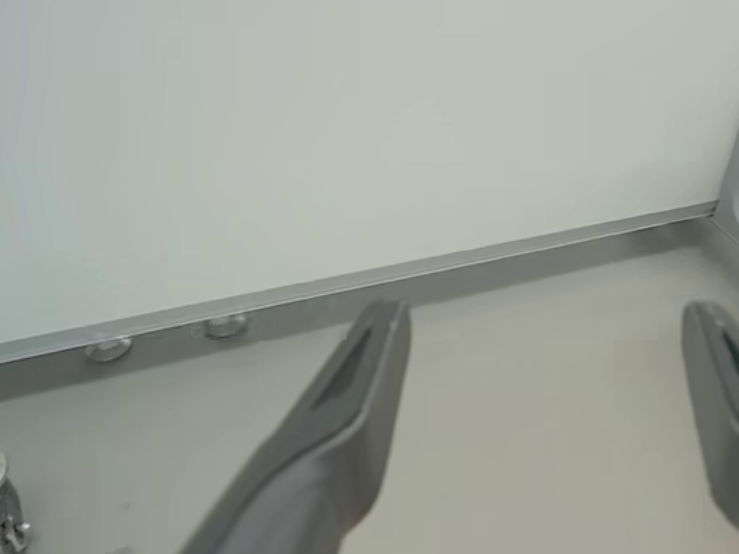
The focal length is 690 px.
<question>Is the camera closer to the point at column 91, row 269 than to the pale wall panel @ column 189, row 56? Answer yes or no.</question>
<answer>no</answer>
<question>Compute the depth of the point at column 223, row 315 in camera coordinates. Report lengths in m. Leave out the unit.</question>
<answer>0.647</answer>
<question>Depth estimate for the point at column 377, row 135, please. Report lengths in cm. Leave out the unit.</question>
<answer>57.2</answer>
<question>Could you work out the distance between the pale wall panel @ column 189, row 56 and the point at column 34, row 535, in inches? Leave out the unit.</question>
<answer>14.6</answer>
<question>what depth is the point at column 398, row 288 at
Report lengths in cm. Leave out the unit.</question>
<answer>75.1</answer>
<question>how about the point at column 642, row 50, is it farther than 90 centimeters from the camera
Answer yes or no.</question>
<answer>no</answer>
